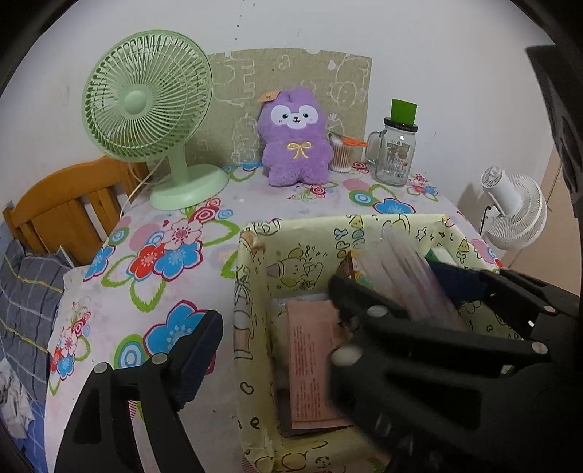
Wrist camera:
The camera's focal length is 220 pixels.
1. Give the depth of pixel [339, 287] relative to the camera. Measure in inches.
4.3 inches
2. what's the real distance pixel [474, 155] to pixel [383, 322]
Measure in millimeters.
813 millimeters
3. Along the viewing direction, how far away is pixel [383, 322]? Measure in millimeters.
70 millimeters
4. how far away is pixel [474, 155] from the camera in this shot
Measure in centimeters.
51.6 centimeters
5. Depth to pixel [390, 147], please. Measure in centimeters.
38.4 centimeters
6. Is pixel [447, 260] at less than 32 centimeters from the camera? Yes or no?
yes
